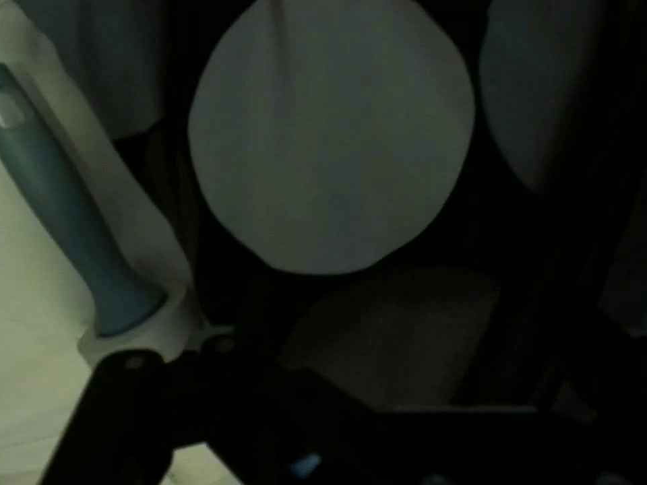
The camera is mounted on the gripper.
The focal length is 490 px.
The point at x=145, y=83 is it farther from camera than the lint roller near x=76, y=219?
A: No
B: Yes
A
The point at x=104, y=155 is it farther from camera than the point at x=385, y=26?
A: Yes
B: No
A
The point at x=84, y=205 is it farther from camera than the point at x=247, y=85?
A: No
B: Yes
B
